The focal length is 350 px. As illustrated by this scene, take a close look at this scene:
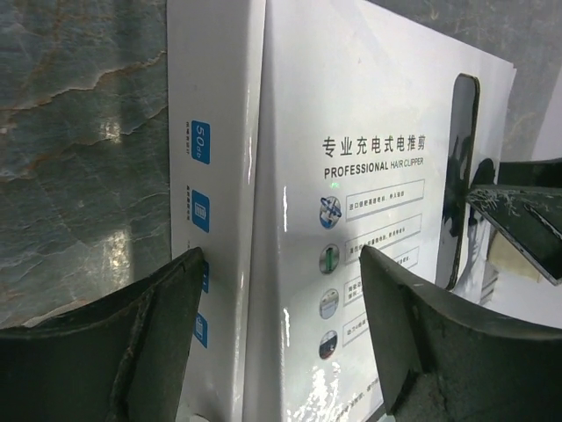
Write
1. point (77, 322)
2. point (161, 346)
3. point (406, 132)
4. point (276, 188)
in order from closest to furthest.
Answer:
point (77, 322) < point (161, 346) < point (276, 188) < point (406, 132)

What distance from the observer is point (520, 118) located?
1.765 ft

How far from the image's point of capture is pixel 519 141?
0.576m

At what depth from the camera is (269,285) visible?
0.125 metres

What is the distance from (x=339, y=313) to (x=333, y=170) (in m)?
0.065

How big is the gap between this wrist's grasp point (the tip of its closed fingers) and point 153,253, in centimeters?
6.9

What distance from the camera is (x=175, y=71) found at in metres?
0.144

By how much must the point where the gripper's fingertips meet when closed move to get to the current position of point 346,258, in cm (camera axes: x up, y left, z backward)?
(-0.1, -2.8, -0.2)

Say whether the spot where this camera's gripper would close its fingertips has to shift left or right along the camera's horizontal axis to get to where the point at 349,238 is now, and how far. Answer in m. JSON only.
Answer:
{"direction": "right", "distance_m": 0.029}

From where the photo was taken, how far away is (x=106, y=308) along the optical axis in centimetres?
8.3

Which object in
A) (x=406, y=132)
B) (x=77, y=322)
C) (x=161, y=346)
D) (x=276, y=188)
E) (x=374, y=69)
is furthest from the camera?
(x=406, y=132)

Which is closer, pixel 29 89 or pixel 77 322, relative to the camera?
pixel 77 322

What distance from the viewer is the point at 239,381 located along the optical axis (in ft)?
0.469

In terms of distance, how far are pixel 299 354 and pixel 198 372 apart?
58mm

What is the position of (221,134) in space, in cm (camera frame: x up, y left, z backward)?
(2.7, 2.3, -12.2)

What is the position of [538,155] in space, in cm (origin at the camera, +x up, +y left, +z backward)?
(11.5, -50.6, -68.1)

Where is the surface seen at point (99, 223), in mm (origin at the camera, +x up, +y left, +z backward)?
(-5, 82, -150)

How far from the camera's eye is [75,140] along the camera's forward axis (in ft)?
0.441

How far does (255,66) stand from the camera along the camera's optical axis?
108 millimetres

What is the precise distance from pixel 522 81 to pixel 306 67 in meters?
0.520

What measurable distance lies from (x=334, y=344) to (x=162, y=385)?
8.2cm

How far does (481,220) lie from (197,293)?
0.799 feet

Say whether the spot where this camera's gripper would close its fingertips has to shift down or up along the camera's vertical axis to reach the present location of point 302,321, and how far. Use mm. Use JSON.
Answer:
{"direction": "down", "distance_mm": 24}

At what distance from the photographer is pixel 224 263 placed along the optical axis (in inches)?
5.24

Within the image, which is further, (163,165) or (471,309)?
(163,165)

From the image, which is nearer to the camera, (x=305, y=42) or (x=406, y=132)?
(x=305, y=42)

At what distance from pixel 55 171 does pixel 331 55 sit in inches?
4.50
